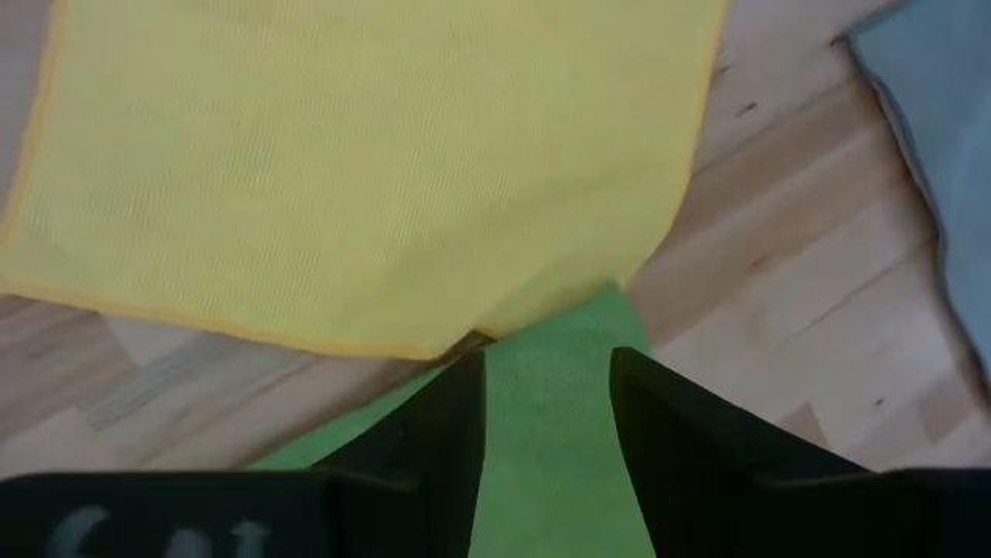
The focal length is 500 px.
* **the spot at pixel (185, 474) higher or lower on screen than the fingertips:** lower
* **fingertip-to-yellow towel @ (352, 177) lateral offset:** 8 centimeters left
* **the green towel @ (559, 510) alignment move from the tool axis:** 2 centimeters right, 15 centimeters down
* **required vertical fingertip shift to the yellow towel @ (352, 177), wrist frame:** 2 centimeters up
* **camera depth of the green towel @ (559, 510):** 27 centimeters
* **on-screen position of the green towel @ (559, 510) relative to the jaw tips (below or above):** below
